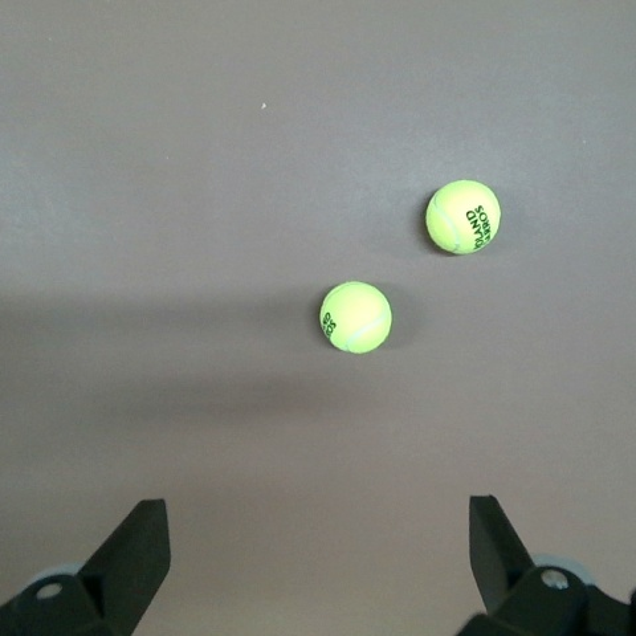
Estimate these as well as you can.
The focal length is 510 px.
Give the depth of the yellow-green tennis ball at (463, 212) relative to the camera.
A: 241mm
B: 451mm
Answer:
B
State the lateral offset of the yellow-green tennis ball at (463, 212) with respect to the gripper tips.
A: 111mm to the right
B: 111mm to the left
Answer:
A
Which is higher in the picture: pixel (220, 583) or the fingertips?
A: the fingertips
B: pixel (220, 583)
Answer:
A
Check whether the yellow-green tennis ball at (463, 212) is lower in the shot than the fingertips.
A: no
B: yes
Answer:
A
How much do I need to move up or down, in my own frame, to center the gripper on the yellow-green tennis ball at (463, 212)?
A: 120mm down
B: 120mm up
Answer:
B
